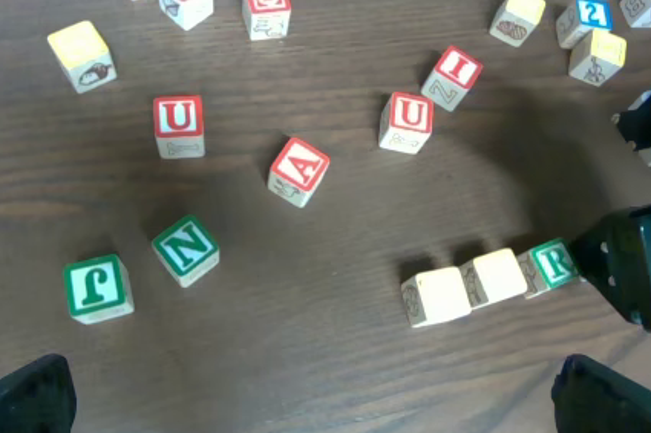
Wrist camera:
**Question:** Which of the image's two halves, left or right, should you print if you want the green block at (186, 245) in the print?
[A] left
[B] right
**Answer:** A

**Question:** If the arm adds an item to the left end of the row formed by the green block at (186, 245) and the yellow-topped block at (77, 42), which one does it go next to, the yellow-topped block at (77, 42) or the green block at (186, 245)?
[A] the yellow-topped block
[B] the green block
**Answer:** A

